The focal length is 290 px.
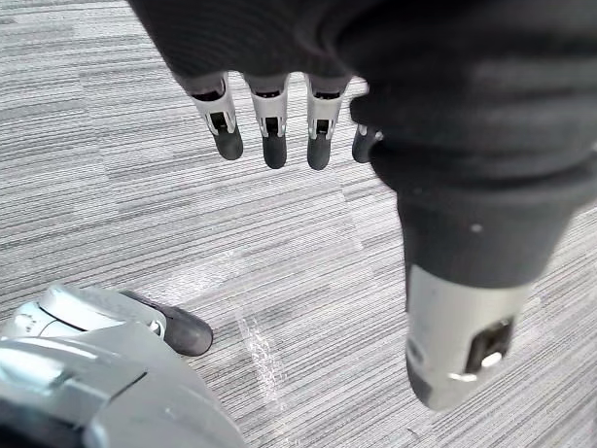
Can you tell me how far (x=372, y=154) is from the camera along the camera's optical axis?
0.070 meters

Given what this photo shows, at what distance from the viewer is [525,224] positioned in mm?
52

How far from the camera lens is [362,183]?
0.658m

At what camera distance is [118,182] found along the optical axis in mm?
532

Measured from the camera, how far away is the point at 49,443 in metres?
0.108

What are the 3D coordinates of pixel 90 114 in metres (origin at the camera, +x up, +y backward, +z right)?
(0.194, -0.543, -0.368)

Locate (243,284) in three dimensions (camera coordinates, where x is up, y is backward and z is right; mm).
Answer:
(-115, -559, -104)

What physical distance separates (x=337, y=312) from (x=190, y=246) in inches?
12.60

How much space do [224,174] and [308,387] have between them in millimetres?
448

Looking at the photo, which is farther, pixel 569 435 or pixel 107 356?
pixel 569 435

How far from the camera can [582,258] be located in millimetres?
851

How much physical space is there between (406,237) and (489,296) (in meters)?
0.021

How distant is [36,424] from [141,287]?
43.1 cm

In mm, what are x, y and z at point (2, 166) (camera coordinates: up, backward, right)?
(93, -494, -482)

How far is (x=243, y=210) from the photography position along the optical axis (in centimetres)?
57.6

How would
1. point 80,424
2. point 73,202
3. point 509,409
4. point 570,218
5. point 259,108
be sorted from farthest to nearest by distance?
point 509,409 > point 73,202 > point 259,108 > point 80,424 > point 570,218

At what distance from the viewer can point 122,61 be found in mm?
571

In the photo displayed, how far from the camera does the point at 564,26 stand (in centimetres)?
3.9

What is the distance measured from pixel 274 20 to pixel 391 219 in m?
0.645

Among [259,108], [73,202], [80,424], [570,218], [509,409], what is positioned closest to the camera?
[570,218]

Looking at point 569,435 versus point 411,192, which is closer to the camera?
point 411,192

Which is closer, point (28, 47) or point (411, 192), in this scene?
point (411, 192)
